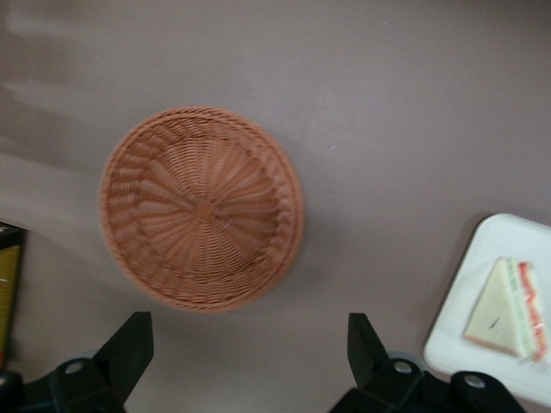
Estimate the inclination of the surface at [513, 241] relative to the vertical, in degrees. 89°.
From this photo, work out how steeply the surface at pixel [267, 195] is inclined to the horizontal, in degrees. 4°.
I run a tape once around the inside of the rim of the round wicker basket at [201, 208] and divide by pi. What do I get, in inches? 10.8 inches.
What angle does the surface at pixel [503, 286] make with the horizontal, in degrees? 2°.
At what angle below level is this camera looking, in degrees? 80°.
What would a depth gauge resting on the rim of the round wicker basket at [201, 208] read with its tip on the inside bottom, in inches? 1.7 inches.
